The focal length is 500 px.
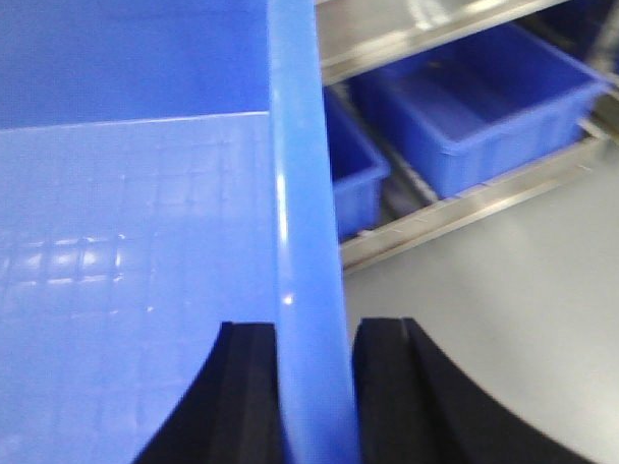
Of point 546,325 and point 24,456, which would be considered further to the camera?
point 546,325

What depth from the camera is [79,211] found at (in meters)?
0.304

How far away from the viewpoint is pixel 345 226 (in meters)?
1.124

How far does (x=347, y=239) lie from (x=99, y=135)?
34.92 inches

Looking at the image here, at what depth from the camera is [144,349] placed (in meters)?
0.266

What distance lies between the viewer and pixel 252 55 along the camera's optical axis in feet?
0.968

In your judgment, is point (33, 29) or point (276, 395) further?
point (33, 29)

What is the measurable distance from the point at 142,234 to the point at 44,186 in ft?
0.257

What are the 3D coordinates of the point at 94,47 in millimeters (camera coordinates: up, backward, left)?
(103, -279, 120)

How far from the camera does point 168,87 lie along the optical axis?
303 millimetres

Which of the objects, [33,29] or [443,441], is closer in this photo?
[443,441]

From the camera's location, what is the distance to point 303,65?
0.548 feet

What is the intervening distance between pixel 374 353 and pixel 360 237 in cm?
107.4

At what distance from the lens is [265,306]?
0.292m

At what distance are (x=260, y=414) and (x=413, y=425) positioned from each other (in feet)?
0.084

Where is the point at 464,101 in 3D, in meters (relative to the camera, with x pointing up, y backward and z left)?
(0.367, -1.400, -0.434)

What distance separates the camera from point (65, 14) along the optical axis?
10.21 inches

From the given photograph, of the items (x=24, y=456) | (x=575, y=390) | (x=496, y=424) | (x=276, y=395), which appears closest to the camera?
(x=496, y=424)

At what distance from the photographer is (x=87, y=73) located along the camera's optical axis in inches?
11.57

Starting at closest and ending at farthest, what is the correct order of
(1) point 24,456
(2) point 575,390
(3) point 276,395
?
(3) point 276,395
(1) point 24,456
(2) point 575,390

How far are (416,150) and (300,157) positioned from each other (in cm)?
104.4

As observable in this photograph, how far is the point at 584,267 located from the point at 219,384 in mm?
1337

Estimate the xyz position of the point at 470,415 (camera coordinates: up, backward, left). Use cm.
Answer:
(-2.8, -7.7, -2.4)
